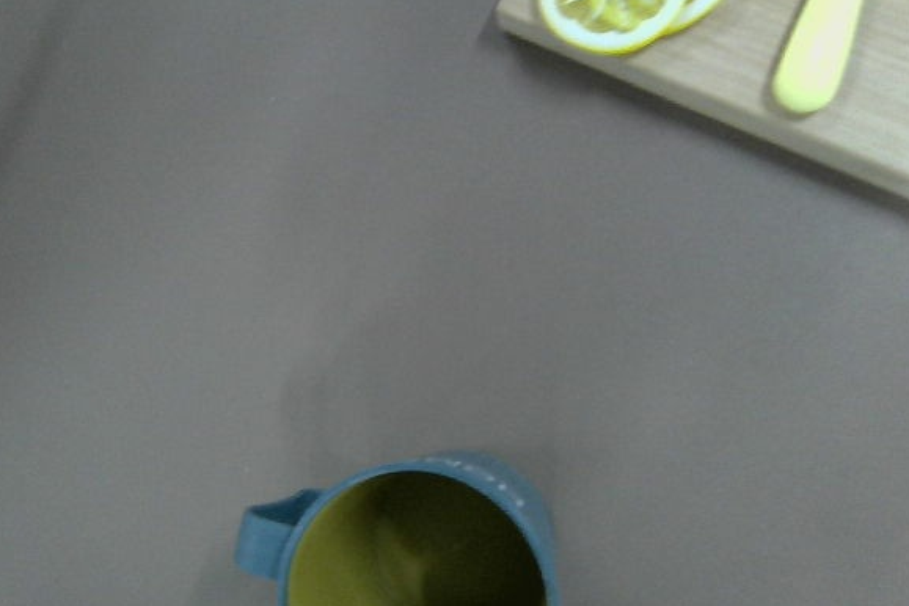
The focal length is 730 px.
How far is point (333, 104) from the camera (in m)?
0.329
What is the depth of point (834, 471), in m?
0.276
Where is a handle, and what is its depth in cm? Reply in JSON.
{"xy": [812, 65], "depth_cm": 27.2}
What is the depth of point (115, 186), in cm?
34.7
